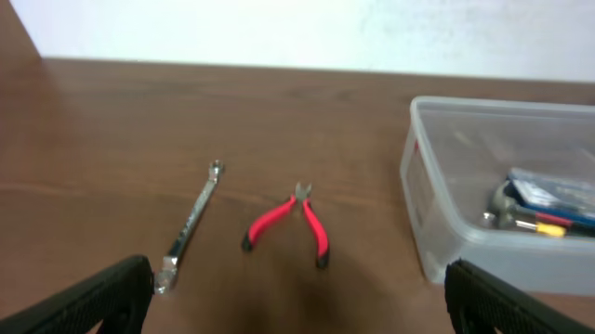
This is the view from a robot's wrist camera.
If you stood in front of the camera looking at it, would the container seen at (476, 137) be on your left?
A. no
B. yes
B

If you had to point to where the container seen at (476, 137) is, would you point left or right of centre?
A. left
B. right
B

